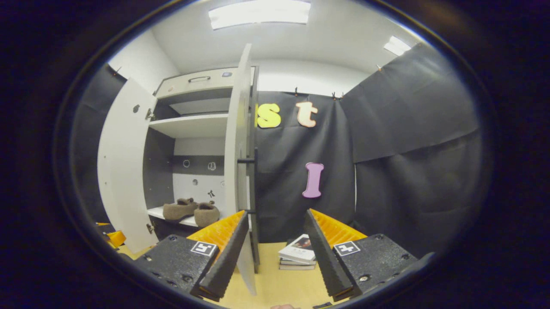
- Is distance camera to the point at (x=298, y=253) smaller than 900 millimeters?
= yep
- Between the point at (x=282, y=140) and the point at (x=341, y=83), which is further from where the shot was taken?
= point at (x=341, y=83)
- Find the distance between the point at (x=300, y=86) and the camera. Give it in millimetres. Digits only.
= 1172
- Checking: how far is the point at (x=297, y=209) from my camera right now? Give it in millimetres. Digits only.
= 951
